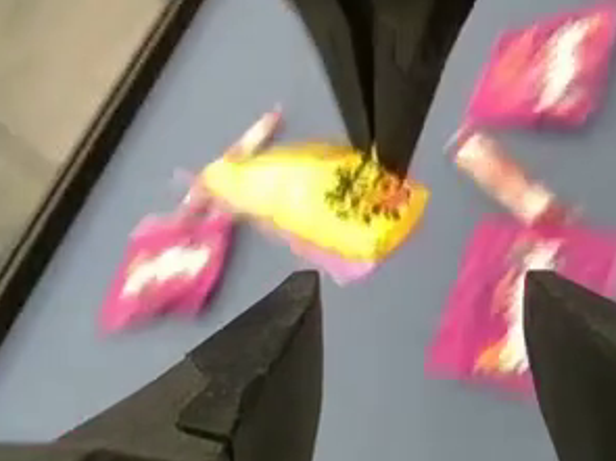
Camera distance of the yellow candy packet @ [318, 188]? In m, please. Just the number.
0.186
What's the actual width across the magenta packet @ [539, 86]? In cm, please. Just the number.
6.9
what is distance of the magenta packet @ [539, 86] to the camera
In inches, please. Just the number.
14.5
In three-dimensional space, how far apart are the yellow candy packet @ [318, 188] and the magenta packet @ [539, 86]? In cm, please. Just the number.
22.1
